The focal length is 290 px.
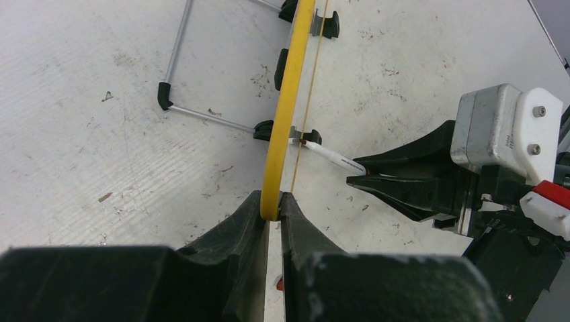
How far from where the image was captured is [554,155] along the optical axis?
144 mm

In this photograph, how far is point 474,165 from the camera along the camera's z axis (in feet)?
0.496

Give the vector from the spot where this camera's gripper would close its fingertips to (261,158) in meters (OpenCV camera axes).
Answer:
(-0.019, -0.023, 0.164)

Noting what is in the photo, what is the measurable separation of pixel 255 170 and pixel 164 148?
3.66 inches

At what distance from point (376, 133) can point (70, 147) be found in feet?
1.076

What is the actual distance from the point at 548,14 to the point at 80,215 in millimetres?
800

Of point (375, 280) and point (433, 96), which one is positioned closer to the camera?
point (375, 280)

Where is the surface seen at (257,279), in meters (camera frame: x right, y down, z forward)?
(-0.008, 0.036, 0.092)

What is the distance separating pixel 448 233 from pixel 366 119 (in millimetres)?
198

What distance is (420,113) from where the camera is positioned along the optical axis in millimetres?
400

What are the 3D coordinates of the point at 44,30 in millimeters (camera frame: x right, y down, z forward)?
(-211, -118, 253)

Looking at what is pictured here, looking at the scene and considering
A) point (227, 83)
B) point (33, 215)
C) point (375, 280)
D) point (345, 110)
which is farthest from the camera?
point (345, 110)

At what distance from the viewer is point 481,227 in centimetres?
19.1

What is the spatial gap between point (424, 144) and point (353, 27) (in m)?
0.217

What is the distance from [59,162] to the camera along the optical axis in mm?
249

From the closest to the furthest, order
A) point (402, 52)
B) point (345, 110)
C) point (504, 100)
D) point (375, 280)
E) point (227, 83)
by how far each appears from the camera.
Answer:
1. point (375, 280)
2. point (504, 100)
3. point (227, 83)
4. point (345, 110)
5. point (402, 52)

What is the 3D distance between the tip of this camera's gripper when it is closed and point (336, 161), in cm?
13.7

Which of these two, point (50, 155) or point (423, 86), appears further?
point (423, 86)

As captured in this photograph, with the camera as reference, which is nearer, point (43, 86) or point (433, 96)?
point (43, 86)

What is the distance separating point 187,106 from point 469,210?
0.842 ft

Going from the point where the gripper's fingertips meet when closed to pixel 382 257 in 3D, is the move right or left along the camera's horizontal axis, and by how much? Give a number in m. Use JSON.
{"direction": "right", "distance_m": 0.017}

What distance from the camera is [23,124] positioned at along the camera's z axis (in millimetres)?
242

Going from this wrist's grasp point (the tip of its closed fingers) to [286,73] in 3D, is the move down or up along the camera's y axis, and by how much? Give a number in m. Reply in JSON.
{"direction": "up", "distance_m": 0.048}

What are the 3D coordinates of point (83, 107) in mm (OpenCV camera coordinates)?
(-180, -51, 259)

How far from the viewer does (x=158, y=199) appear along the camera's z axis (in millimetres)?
274

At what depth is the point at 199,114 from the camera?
293 millimetres

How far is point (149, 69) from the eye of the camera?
0.923ft
